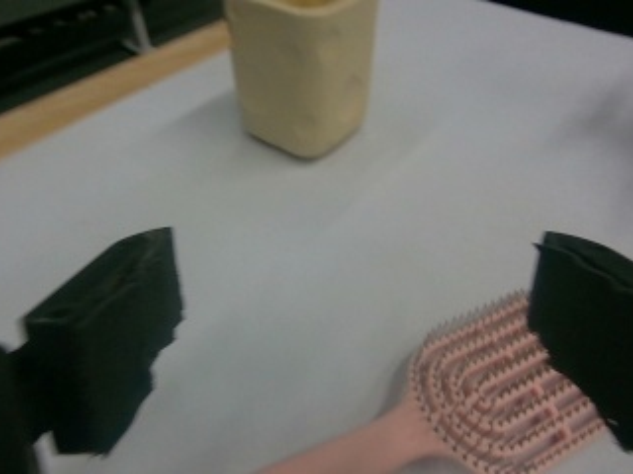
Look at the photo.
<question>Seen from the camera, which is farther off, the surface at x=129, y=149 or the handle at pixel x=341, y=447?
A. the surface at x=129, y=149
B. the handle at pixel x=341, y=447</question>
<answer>A</answer>
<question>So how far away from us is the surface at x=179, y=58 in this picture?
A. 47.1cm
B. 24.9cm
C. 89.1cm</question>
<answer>A</answer>
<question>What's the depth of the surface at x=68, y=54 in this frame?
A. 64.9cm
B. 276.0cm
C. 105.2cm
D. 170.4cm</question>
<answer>D</answer>
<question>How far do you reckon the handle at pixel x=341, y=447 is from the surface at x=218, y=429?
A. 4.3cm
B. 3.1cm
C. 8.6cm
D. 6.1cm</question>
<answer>D</answer>
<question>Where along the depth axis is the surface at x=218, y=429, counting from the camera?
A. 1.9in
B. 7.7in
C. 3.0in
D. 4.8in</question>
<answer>B</answer>
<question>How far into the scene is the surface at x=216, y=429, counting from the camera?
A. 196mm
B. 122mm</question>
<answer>A</answer>
